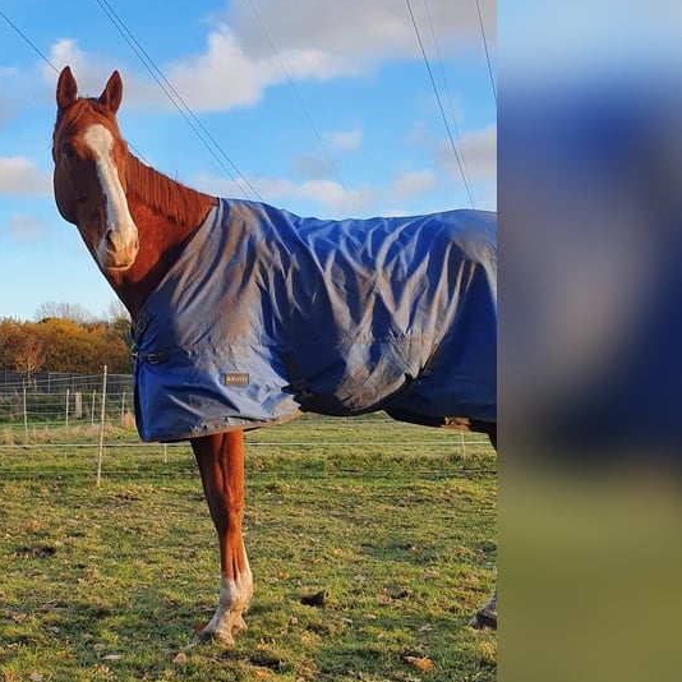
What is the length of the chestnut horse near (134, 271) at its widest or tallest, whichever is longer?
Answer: 2.18m.
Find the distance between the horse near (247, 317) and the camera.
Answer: 3.33m.
